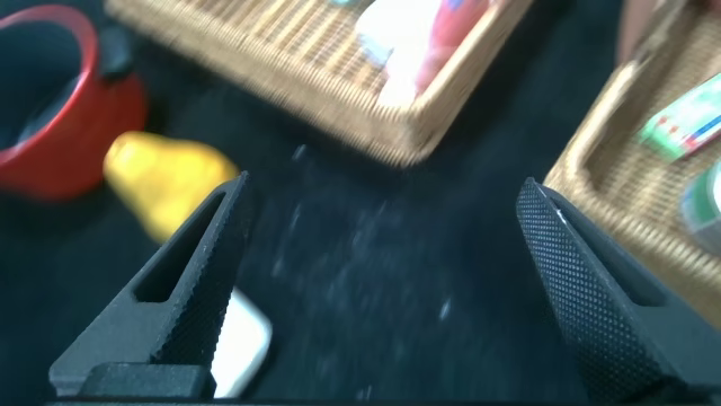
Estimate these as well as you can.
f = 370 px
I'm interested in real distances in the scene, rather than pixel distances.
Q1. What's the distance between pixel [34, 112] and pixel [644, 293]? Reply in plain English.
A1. Pixel [34, 112] and pixel [644, 293] sit about 19 in from each other.

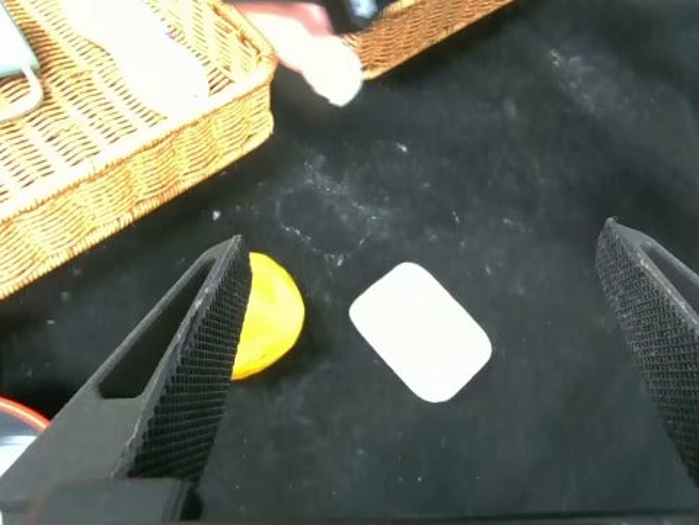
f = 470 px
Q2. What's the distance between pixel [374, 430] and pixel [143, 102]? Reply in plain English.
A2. Pixel [374, 430] and pixel [143, 102] sit about 11 in from each other.

